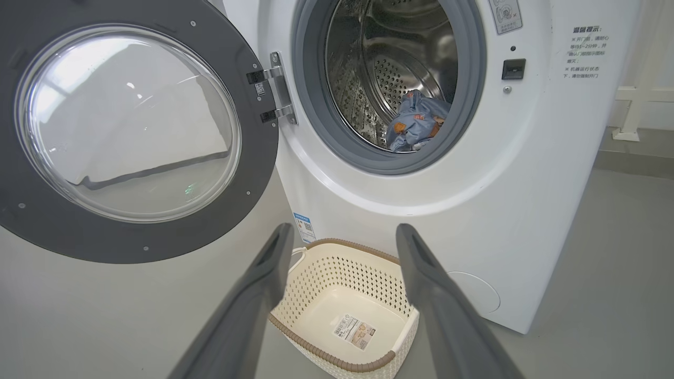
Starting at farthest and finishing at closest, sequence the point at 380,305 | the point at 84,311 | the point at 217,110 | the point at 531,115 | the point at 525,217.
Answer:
the point at 84,311 > the point at 380,305 > the point at 217,110 > the point at 525,217 > the point at 531,115

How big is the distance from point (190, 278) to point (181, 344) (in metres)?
0.216

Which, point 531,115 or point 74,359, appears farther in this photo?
point 74,359

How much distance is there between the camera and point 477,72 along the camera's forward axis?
298mm

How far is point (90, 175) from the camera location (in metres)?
0.349

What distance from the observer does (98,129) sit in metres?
0.339

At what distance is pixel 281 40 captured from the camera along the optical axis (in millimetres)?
450

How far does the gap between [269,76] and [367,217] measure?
32.7 centimetres

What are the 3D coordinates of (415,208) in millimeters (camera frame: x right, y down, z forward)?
(138, 36, 450)

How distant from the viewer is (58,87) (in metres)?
0.299

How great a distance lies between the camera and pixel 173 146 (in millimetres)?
409

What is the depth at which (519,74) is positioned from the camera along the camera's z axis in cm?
27.4

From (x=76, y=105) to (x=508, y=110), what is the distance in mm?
535

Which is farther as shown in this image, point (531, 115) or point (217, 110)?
point (217, 110)

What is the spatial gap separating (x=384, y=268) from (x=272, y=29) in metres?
0.491

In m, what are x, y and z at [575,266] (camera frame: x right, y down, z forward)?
(0.516, 0.171, 0.538)

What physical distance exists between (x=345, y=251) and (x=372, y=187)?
0.162 m

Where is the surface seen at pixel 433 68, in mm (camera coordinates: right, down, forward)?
(235, -290, 624)

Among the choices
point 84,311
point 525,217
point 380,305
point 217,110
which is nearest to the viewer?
point 525,217

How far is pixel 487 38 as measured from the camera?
0.277 metres

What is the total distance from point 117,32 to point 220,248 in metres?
0.647

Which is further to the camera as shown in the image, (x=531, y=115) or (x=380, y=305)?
(x=380, y=305)

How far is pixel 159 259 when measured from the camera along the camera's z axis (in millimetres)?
443
